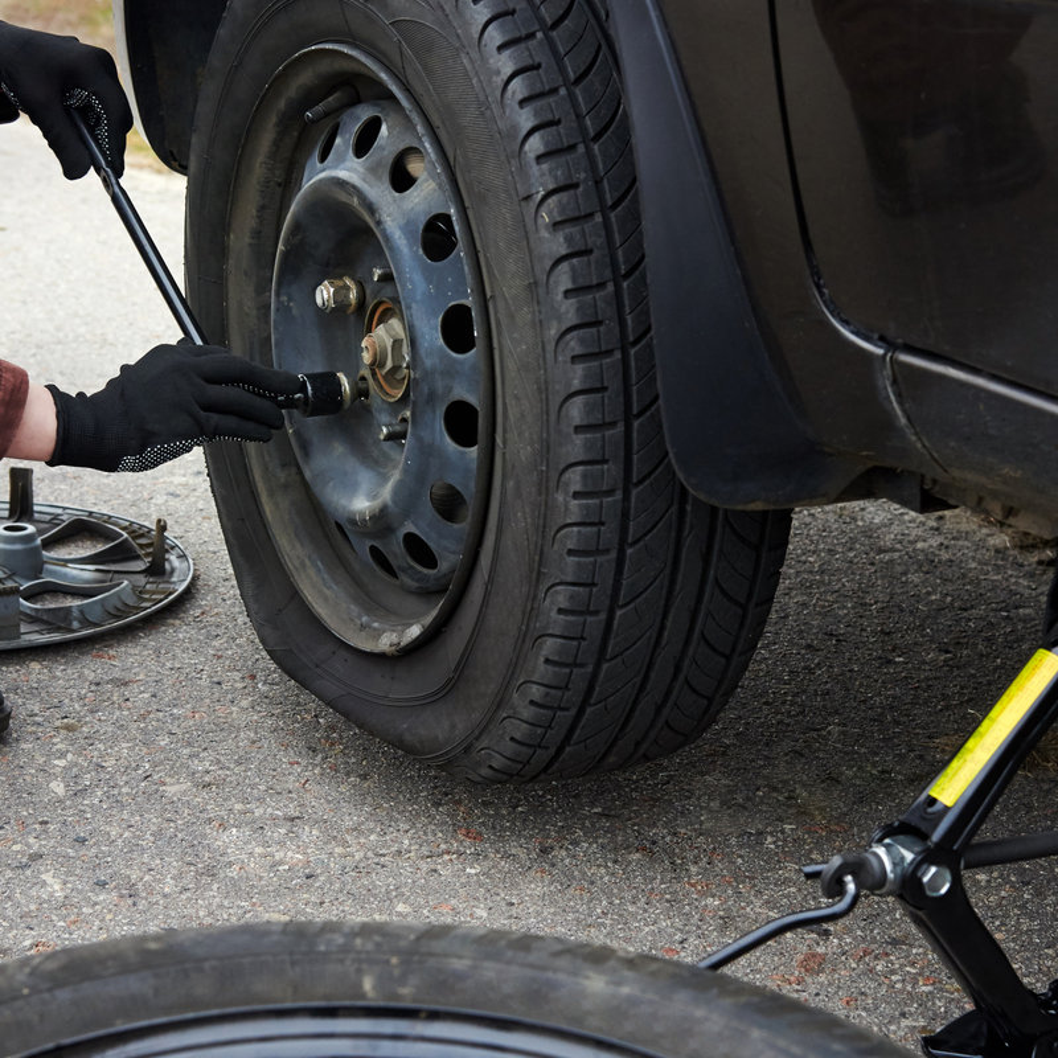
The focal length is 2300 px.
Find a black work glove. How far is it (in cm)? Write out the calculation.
Position in the image: (169, 409)
Opposite edges: (56, 435), (296, 377)
Span in the image = sqrt((296 - 56)**2 + (435 - 377)**2) = 247 px
Real span ~ 15.5 cm
Depth = focal length * real span / span in the image = 2300 * 15.5 / 247 = 144.3 cm
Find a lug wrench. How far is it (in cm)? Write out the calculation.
Position in the image: (312, 382)
Opposite edges: (72, 107), (325, 414)
Span in the image = sqrt((325 - 72)**2 + (414 - 107)**2) = 398 px
Real span ~ 26.8 cm
Depth = focal length * real span / span in the image = 2300 * 26.8 / 398 = 154.9 cm
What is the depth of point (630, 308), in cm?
126.9
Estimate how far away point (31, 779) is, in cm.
150.2
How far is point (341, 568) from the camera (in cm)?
159.5
